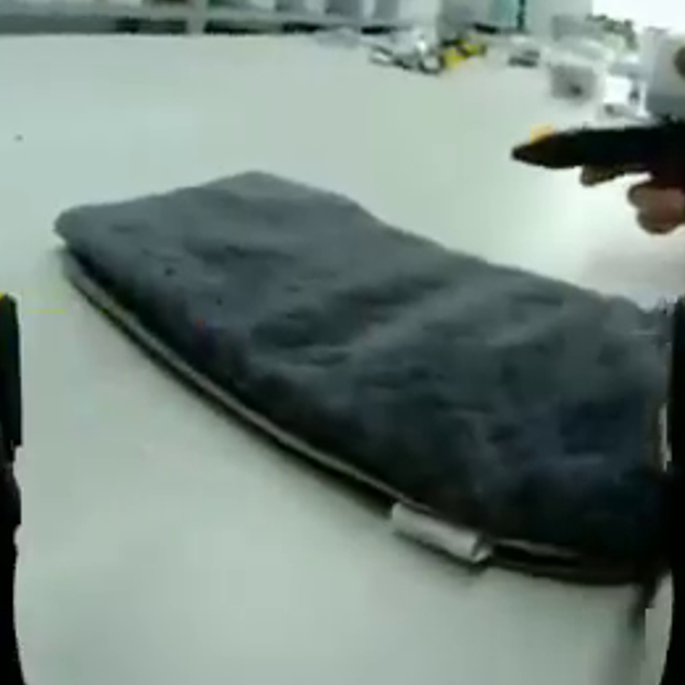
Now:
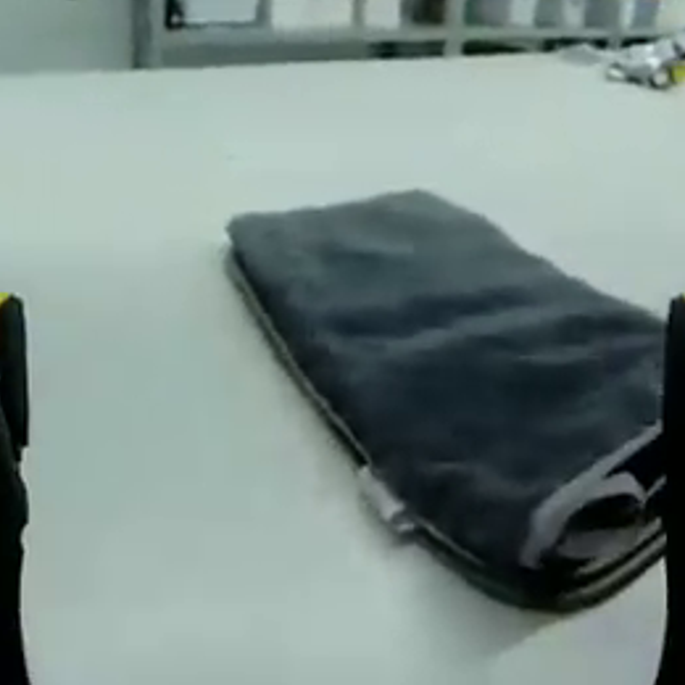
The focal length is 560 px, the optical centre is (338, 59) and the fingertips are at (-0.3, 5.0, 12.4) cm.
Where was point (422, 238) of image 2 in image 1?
[288, 224]
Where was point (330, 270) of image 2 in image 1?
[215, 267]
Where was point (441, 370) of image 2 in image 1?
[421, 371]
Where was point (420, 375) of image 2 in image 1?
[406, 381]
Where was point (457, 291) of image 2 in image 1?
[371, 280]
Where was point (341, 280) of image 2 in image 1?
[234, 278]
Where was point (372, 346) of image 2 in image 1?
[332, 352]
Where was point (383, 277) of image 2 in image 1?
[278, 272]
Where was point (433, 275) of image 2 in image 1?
[330, 265]
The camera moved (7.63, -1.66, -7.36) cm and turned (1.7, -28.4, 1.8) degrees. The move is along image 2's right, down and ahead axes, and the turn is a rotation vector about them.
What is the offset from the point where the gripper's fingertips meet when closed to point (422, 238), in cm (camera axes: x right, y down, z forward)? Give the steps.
Same point in image 1: (288, 224)
Lens distortion: small
Without the rotation = (288, 224) rotated by (-1.7, 28.4, -1.8) degrees = (586, 255)
Parallax in x = 586 − 422 = 164 px
Pixels from centre = 586 − 338 = 248 px
Depth = (focal length × move right − pixels from centre × move ahead) / parallax = (560 × 7.63 − 248 × (-7.36)) / 164 = (4272.8 − (-1825.28)) / 164 = 6098.08 / 164 = 37.2 cm
Right of the camera ≈ 5.8 cm
Down from the camera ≈ 12.5 cm
From the fingertips = (right, down, depth) − fingertips = (5.8, 12.5, 37.2) − (-0.3, 5.0, 12.4) = (6.1, 7.5, 24.8) cm
Between the fingers? no
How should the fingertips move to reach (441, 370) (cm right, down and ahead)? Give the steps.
Same point in image 1: (421, 371)
Lens distortion: significant, but it mostly cancels in the depth
Without the rotation = (421, 371) rotated by (-1.7, 28.4, -1.8) degrees = (778, 465)
Parallax in x = 778 − 441 = 337 px
Pixels from centre = 778 − 338 = 440 px
Depth = (focal length × move right − pixels from centre × move ahead) / parallax = (560 × 7.63 − 440 × (-7.36)) / 337 = (4272.8 − (-3238.4)) / 337 = 7511.2 / 337 = 22.3 cm
Right of the camera ≈ 4.7 cm
Down from the camera ≈ 14.1 cm
From the fingertips = (right, down, depth) − fingertips = (4.7, 14.1, 22.3) − (-0.3, 5.0, 12.4) = (5.0, 9.1, 9.9) cm
Between the fingers? no
